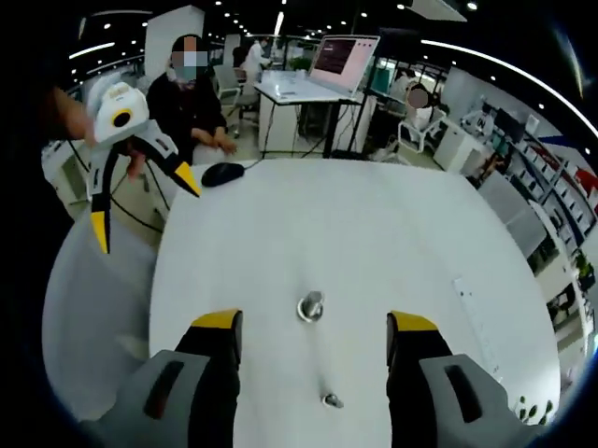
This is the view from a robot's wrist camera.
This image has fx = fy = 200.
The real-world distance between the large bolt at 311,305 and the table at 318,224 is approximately 17.6cm.
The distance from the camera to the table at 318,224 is 37.5cm.
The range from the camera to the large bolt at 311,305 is 23.3cm.
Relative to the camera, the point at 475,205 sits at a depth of 56.2cm.
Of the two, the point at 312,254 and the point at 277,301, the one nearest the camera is the point at 277,301.
